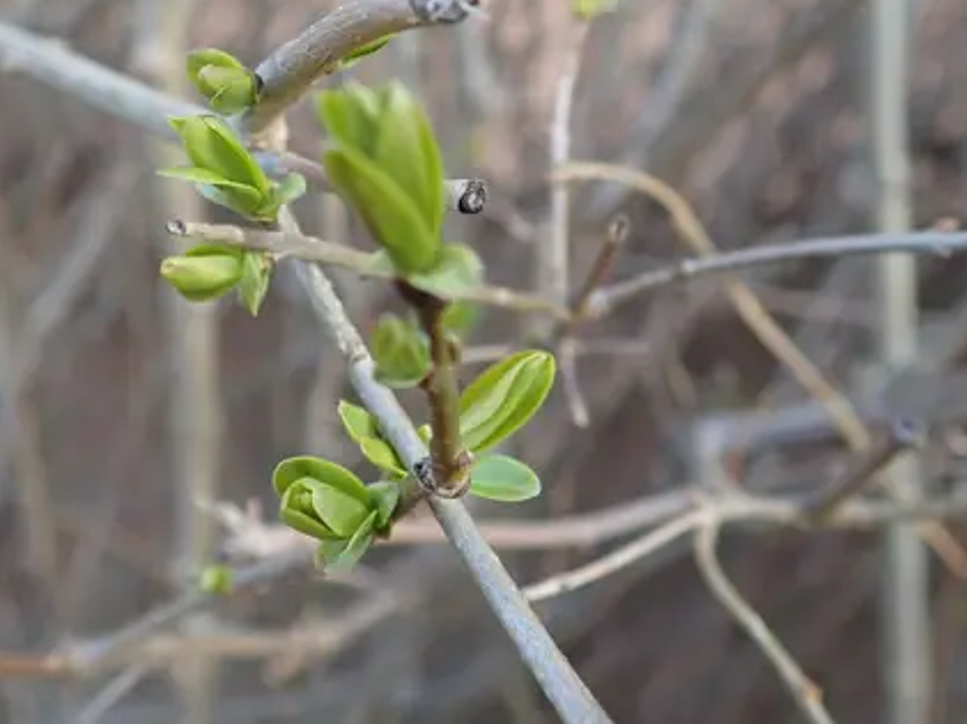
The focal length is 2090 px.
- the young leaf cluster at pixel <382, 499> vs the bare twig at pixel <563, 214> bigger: The bare twig
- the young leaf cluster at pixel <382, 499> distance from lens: 10.9 inches
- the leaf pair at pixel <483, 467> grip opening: 0.3 inches
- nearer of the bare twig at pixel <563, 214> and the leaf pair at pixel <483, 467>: The leaf pair
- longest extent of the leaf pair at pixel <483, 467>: 1.1 inches
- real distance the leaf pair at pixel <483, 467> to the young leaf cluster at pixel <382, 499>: 0.6 inches
